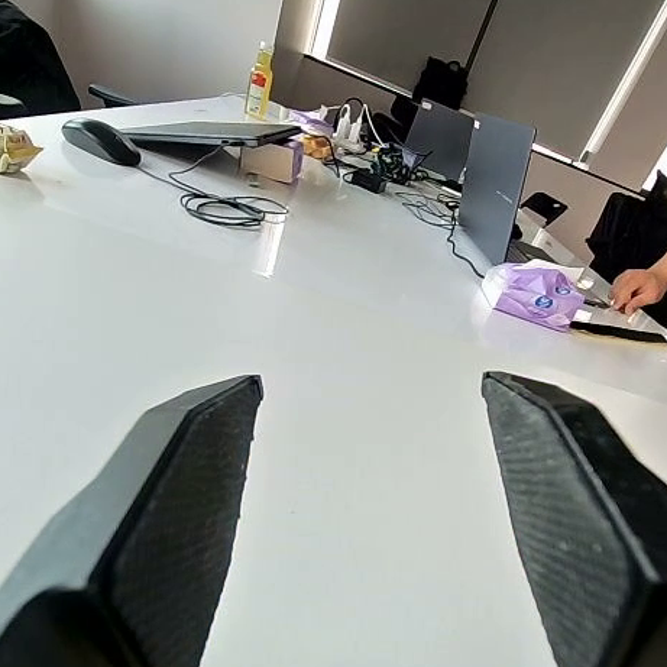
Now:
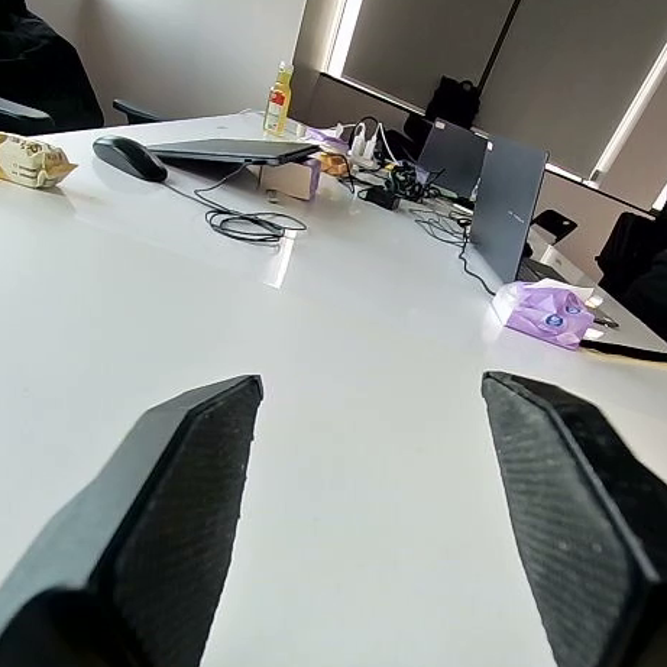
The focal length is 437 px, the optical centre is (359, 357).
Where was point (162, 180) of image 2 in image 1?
[136, 163]
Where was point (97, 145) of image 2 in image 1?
[66, 128]
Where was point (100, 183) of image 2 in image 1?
[69, 167]
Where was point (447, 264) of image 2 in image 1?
[436, 247]
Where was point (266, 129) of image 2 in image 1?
[248, 112]
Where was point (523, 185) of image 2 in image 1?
[510, 165]
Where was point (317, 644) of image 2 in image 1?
[295, 647]
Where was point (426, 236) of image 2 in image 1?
[413, 219]
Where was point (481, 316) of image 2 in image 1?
[470, 299]
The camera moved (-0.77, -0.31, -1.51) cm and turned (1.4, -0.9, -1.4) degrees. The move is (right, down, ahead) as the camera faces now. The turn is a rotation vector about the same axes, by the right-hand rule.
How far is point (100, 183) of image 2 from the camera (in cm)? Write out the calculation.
In image 1: (69, 167)
Lens distortion: small
Without the rotation = (69, 167) rotated by (-1.4, 0.9, 1.4) degrees = (86, 175)
Parallax in x = 86 - 100 = -14 px
Pixels from centre = 86 - 359 = -273 px
Depth = (focal length * move right - pixels from centre * move ahead) / parallax = (437 * (-0.77) - (-273) * (-1.51)) / (-14) = (-336.49 - 412.23) / (-14) = -748.72 / (-14) = 53.5 cm
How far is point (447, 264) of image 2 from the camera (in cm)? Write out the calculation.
In image 1: (436, 247)
Lens distortion: small
Without the rotation = (436, 247) rotated by (-1.4, 0.9, 1.4) degrees = (445, 260)
Parallax in y = 260 - 264 = -4 px, too small to triangulate
Depth ≈ 82.2 cm
